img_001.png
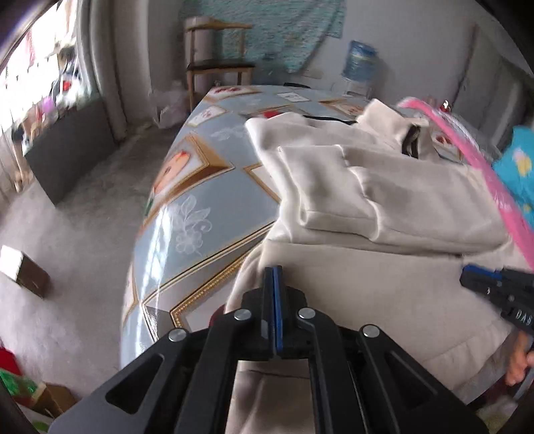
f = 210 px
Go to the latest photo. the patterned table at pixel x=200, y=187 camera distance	0.18 m
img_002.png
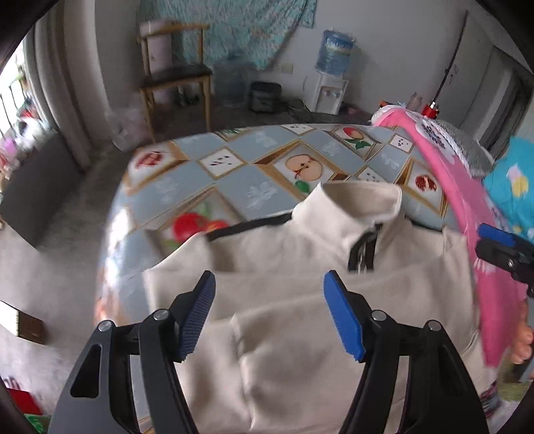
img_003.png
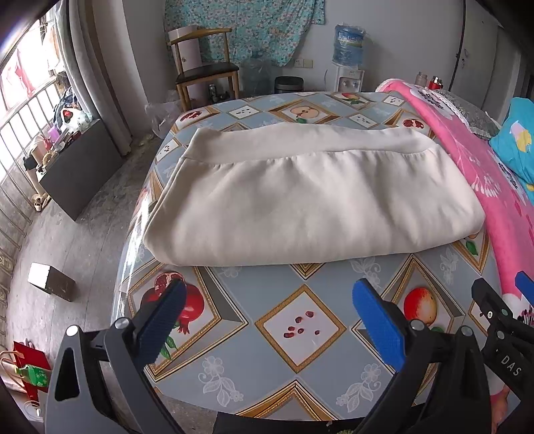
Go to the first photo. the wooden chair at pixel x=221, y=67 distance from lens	0.90 m
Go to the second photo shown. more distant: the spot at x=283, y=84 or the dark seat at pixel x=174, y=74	The spot at x=283, y=84
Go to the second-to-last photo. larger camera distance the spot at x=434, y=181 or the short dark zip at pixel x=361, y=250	The spot at x=434, y=181
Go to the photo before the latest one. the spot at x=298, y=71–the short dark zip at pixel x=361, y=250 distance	1.70 m
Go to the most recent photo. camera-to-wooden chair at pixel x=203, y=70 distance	1.04 m
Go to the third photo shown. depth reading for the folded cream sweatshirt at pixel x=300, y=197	0.19 m
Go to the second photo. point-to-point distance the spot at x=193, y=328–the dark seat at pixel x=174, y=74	1.25 m
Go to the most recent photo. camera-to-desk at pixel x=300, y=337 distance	0.14 m
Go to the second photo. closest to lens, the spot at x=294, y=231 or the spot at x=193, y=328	The spot at x=193, y=328
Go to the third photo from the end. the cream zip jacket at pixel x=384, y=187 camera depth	0.18 m
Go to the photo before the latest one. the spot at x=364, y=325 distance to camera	0.07 m
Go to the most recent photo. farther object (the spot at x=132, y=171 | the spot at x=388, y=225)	The spot at x=132, y=171
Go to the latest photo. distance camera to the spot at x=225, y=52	1.06 m
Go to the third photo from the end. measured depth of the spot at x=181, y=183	0.19 m
